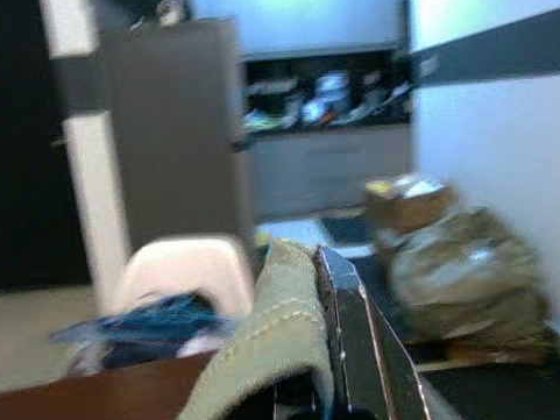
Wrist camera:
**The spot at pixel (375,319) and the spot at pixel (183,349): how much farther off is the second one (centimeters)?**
77.7

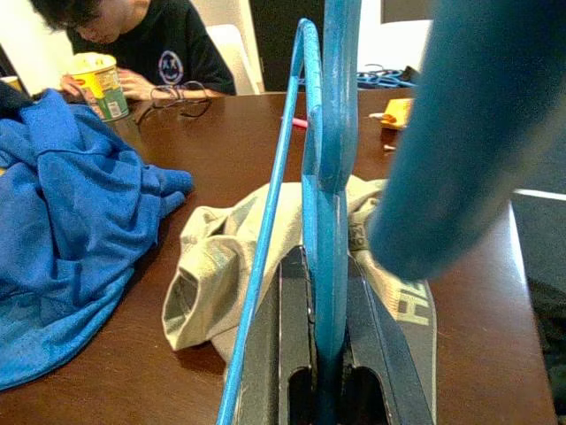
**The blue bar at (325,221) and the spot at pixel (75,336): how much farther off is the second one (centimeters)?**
19.3

